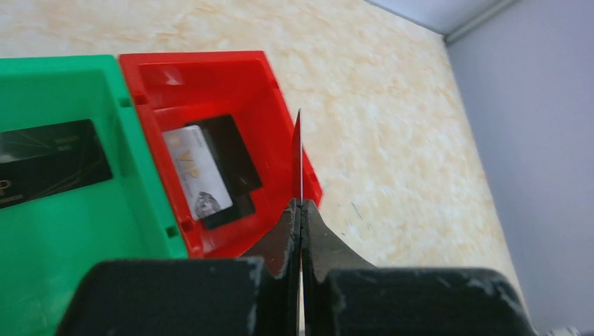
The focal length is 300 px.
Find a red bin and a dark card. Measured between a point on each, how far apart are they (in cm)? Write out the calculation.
Red bin: pixel (190, 87), depth ~ 26.8 cm
Dark card: pixel (52, 155), depth ~ 23.0 cm
Difference in the image plane ~ 11.2 cm
Depth difference = 26.8 - 23.0 = 3.8 cm
Distance = sqrt(difference in the image plane**2 + depth difference**2) = sqrt(11.2**2 + 3.8**2) = 11.8 cm
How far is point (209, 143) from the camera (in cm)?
30.1
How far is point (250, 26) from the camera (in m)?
0.377
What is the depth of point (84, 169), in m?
0.238
